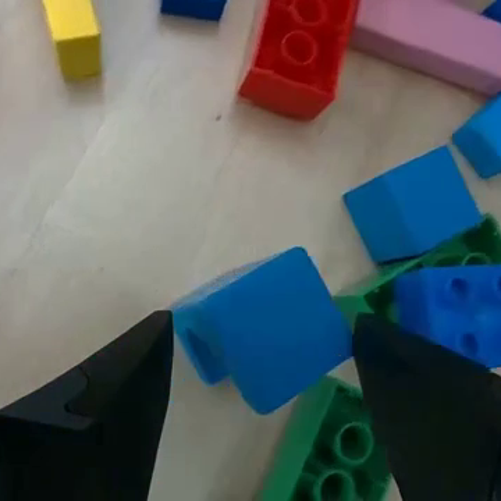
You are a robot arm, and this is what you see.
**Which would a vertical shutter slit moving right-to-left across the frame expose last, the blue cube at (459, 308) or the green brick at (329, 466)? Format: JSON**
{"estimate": "the green brick"}

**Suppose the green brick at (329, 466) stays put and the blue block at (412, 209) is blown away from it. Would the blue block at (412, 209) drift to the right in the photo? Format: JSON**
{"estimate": "yes"}

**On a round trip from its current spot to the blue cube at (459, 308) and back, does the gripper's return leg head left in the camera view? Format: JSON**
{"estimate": "yes"}

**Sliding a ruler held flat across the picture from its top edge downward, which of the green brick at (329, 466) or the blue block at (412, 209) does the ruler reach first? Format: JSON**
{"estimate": "the blue block"}

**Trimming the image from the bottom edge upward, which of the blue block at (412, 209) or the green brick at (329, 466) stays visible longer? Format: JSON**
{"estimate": "the blue block"}

